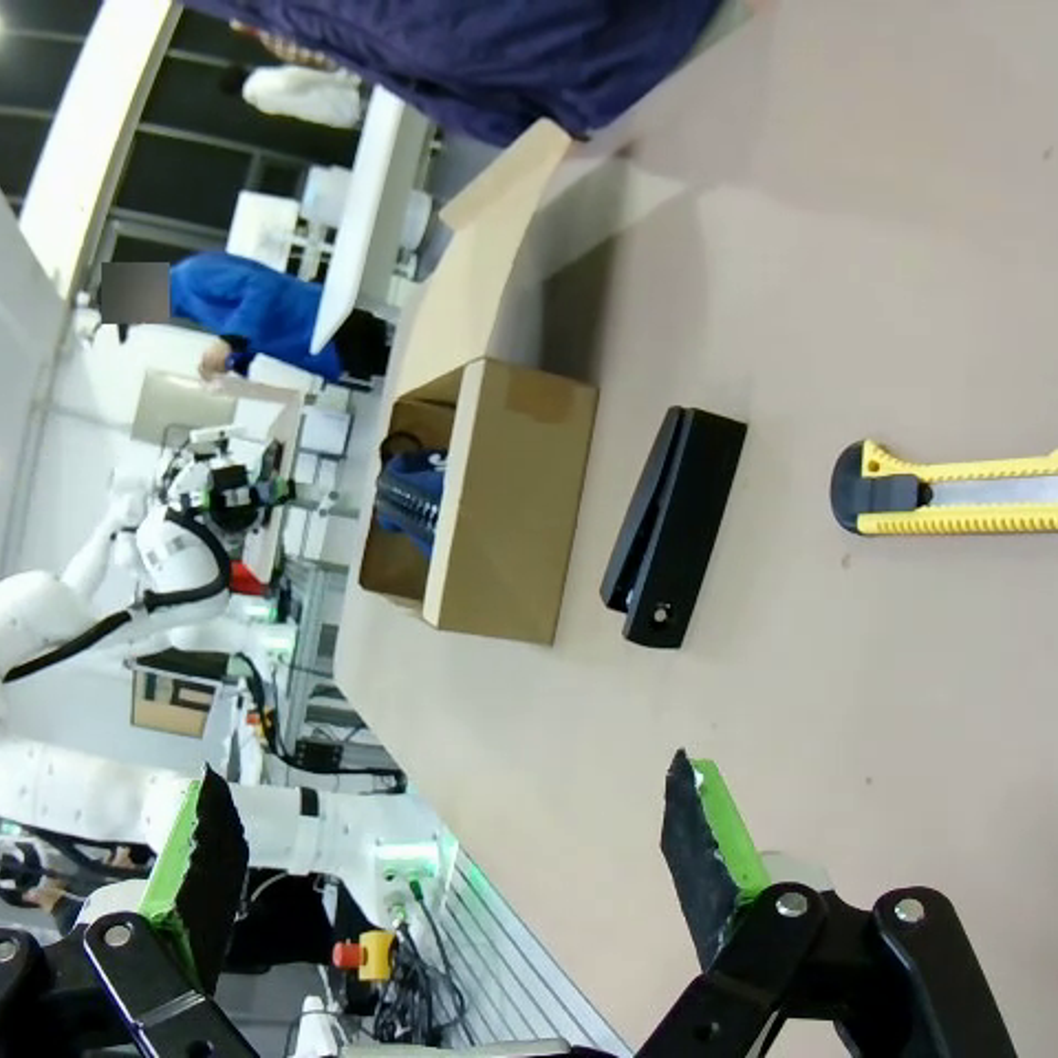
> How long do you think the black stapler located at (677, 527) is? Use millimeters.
Roughly 122 millimeters.
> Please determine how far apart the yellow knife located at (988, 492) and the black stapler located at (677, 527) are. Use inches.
Straight line: 7 inches.
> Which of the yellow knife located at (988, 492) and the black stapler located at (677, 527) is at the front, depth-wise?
The yellow knife is closer.
